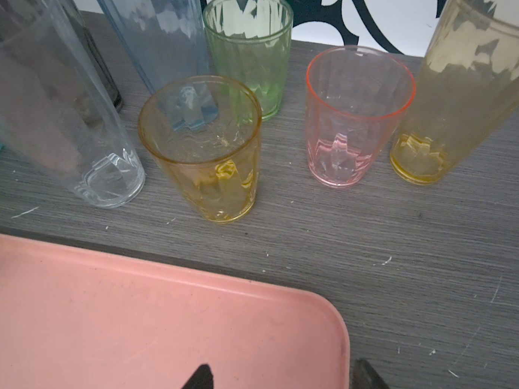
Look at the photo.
Q: Turned upside down by a half turn, would the image show the short pink tumbler in its right half?
A: no
Q: If the gripper moved sideways into the short pink tumbler, which side of the gripper, left or right, would trail behind the contact, as the camera sees it?
A: left
